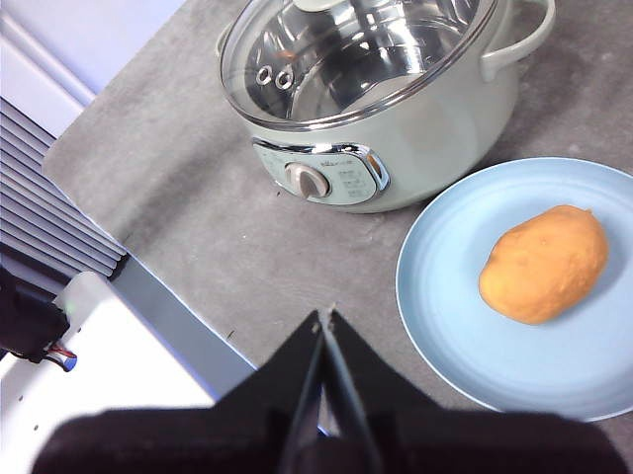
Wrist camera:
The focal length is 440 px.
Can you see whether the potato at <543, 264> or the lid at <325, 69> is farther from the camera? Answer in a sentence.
Of the pair the potato at <543, 264> and the lid at <325, 69>, the one farther out is the lid.
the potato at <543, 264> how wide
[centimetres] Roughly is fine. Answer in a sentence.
The real width of the potato at <543, 264> is roughly 6 centimetres.
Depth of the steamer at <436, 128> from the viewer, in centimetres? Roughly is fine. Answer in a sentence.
The estimated depth of the steamer at <436, 128> from the camera is 33 centimetres.
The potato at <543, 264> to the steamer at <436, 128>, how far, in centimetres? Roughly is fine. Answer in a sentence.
The potato at <543, 264> and the steamer at <436, 128> are 12 centimetres apart.
